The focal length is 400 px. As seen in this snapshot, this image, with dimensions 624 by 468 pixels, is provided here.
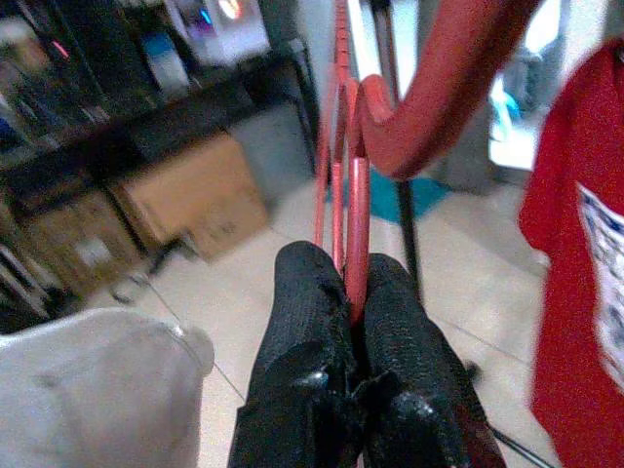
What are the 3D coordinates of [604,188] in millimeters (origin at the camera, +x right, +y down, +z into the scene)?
(285, -40, 383)

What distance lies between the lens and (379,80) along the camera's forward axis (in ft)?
0.27

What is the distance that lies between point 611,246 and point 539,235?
0.438 ft

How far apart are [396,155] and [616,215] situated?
416mm

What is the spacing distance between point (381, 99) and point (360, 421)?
56 mm

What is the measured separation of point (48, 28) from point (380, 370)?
148.0 cm

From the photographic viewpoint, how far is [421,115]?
0.215 ft

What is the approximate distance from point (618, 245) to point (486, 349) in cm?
68.5

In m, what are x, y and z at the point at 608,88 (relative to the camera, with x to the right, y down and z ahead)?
(0.271, -0.129, 0.360)

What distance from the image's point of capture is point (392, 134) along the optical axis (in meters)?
0.07

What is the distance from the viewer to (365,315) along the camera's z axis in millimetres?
72

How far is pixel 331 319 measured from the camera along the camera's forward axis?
6.7 cm

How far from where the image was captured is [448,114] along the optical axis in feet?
0.22

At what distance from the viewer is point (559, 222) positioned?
1.593 feet

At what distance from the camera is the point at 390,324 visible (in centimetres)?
6.6

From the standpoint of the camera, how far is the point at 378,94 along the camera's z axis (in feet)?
0.24

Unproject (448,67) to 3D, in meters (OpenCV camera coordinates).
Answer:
(0.023, -0.027, 0.066)
